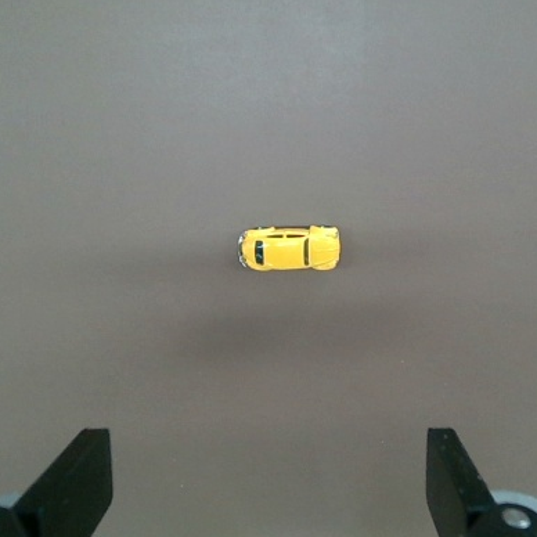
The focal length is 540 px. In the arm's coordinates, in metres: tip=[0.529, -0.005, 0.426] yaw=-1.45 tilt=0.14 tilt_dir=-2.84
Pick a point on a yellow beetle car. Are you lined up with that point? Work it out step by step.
Yellow beetle car: pixel (267, 249)
Where the gripper would land: (284, 202)
Error right in the picture ≈ -0.018 m
Error up in the picture ≈ -0.043 m
Picture right, in the arm's axes = (cos(yaw), sin(yaw)) = (cos(-1.45), sin(-1.45)) = (0.121, -0.993)
Picture up, in the arm's axes = (-sin(yaw), cos(yaw)) = (0.993, 0.121)
Move = error right * picture right + error up * picture up = -0.018 * (0.121, -0.993) + (-0.043) * (0.993, 0.121) = (-0.045, 0.013) m
New position = tip + move = (0.529, -0.005) + (-0.045, 0.013) = (0.484, 0.008) m
Distance to move = sqrt((-0.045)^2 + 0.013^2) = 0.047 m
Lined up (within 0.02 m)? 0.047 >= 0.02, so no
